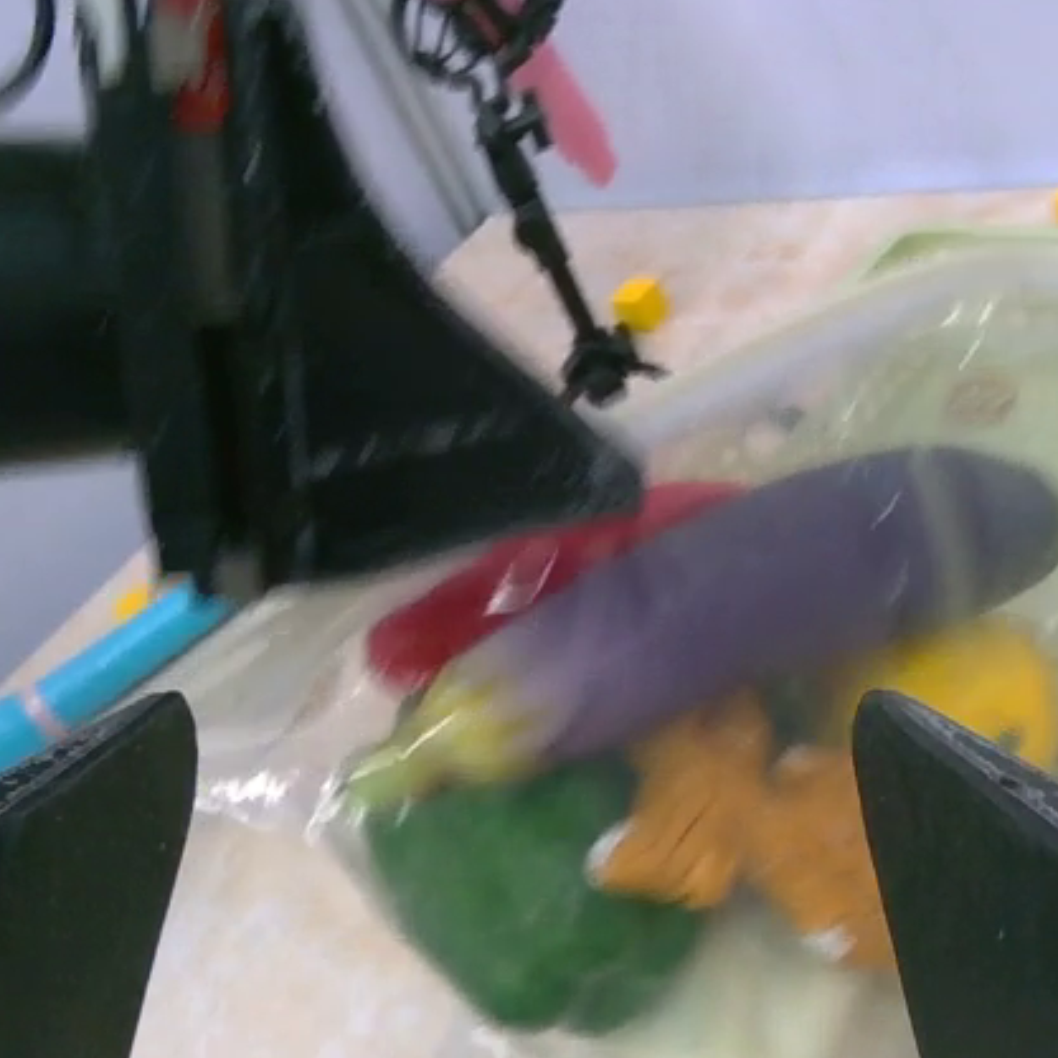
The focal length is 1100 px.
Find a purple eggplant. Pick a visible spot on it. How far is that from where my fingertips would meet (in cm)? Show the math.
Where the fingertips would meet: pixel (524, 712), depth ~ 14.9 cm
Purple eggplant: pixel (886, 541), depth ~ 24.3 cm
Forward = object depth - fingertip depth = 24.3 - 14.9 = 9.4 cm
Right of the fingertips ~ 7.8 cm
Down from the fingertips ~ -2.5 cm
Distance = sqrt(forward**2 + right**2 + down**2) = sqrt(9.4**2 + 7.8**2 + (-2.5)**2) = 12.5 cm
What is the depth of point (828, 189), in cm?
78.1
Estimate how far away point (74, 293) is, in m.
0.17
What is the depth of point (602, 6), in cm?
77.5
